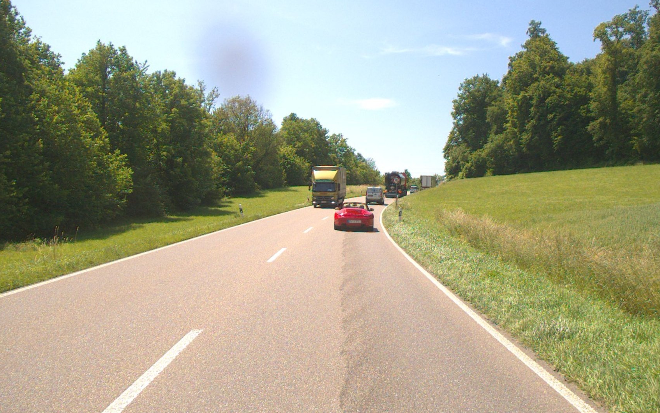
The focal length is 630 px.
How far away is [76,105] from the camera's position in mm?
50518

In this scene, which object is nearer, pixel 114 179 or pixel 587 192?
pixel 114 179

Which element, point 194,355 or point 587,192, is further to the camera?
point 587,192

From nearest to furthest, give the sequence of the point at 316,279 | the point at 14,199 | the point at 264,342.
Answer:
the point at 264,342 → the point at 316,279 → the point at 14,199

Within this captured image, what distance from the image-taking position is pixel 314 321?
7.87m

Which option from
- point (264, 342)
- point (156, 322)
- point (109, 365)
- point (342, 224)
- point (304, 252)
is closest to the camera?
point (109, 365)

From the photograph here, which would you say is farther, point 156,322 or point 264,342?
point 156,322

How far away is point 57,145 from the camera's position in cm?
4641

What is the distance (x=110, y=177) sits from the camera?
5199 centimetres

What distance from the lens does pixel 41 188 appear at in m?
42.9

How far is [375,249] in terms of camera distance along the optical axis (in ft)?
64.2

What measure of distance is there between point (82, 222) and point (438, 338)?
47.1 metres

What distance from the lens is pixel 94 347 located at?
260 inches

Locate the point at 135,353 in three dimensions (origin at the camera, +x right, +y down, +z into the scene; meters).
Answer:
(-1.93, 1.39, 6.33)

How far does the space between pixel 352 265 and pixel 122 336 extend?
8.07 m

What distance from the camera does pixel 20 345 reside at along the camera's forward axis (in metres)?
6.60

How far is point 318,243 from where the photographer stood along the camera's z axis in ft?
69.7

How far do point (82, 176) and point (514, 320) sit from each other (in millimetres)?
47875

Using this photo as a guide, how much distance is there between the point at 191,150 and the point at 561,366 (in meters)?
67.9

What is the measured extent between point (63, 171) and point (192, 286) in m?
44.1

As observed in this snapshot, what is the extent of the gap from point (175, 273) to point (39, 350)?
6428 millimetres

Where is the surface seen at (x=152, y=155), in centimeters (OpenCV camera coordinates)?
(-1889, -517, 6748)

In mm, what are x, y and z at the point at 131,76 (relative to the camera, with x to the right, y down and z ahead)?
(-20136, -12588, 64194)
